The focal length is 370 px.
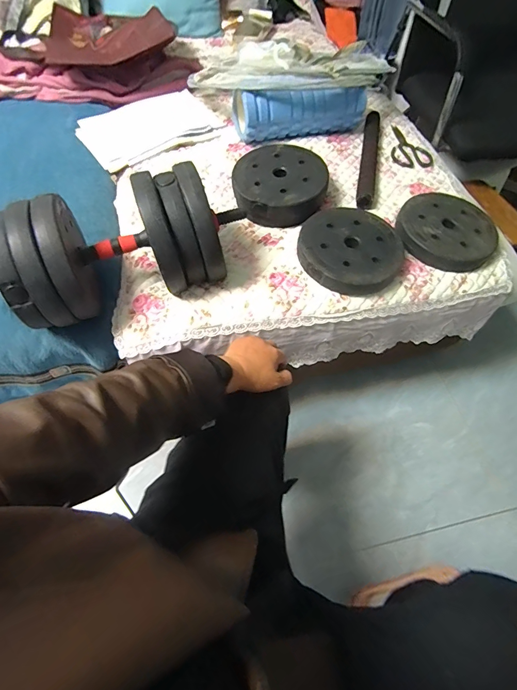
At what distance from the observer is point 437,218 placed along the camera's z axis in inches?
32.55

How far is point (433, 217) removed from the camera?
2.708ft

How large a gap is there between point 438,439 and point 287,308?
629 millimetres

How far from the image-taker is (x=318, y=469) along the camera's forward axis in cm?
94.7

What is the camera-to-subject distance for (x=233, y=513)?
0.449 metres

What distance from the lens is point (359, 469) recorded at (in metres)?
0.951

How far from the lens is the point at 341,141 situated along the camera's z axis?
3.324 feet

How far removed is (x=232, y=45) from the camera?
1276mm

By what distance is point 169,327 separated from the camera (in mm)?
685

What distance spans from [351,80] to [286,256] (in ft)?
1.750

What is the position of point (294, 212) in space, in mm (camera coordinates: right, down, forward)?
(78, -286, 792)

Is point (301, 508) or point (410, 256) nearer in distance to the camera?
point (410, 256)

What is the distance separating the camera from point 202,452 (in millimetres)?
524

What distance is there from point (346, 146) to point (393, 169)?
14.2cm

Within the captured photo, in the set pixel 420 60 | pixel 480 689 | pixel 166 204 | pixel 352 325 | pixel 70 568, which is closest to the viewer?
pixel 70 568

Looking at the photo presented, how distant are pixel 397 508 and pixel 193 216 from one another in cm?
81.8

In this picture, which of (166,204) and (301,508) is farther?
(301,508)

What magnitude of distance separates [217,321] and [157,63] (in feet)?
3.388

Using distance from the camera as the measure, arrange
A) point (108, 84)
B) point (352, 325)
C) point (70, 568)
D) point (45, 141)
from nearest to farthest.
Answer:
point (70, 568)
point (352, 325)
point (45, 141)
point (108, 84)

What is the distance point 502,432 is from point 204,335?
0.900 m

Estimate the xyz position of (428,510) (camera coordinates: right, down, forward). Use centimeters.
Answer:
(42.1, 41.0, 91.2)

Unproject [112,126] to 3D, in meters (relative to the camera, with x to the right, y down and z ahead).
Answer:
(-0.392, -0.586, 0.986)

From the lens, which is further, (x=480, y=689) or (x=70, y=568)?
(x=480, y=689)
